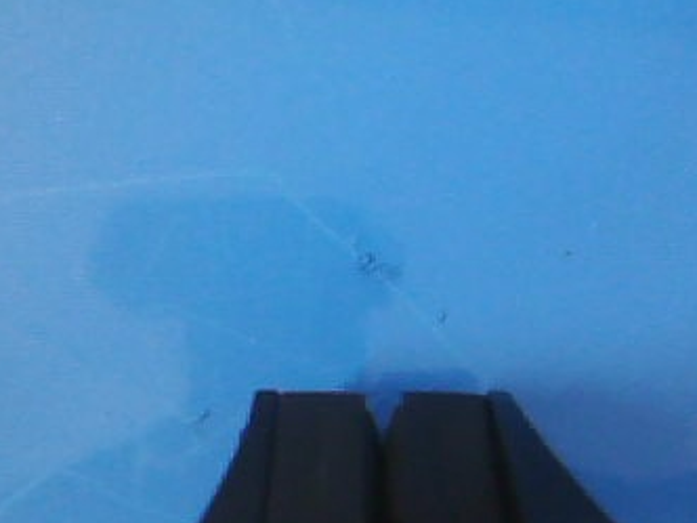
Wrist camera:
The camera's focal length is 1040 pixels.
the point at x=402, y=242 distance to camera = 13.2 cm
the point at x=124, y=356 depth estimate = 13.3 cm
depth reading for the point at x=13, y=87 = 13.3 cm
